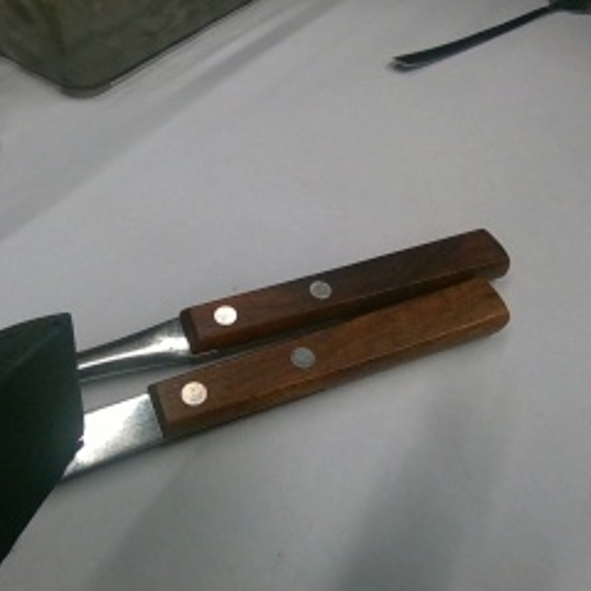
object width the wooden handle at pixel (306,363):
1.4 cm
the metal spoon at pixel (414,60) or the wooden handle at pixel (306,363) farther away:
the metal spoon
